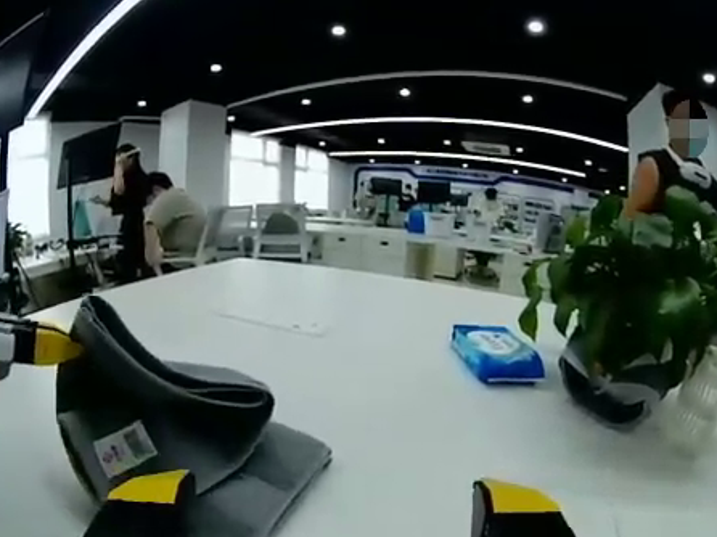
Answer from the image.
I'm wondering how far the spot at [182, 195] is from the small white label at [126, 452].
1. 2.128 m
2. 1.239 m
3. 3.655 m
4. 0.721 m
1
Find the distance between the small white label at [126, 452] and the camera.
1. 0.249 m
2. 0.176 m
2
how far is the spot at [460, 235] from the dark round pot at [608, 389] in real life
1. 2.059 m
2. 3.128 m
2
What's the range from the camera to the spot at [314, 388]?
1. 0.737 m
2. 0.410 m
2
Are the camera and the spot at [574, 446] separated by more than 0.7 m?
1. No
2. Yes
1
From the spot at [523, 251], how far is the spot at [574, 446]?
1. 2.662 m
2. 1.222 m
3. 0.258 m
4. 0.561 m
1
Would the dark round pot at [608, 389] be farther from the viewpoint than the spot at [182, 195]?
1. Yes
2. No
2
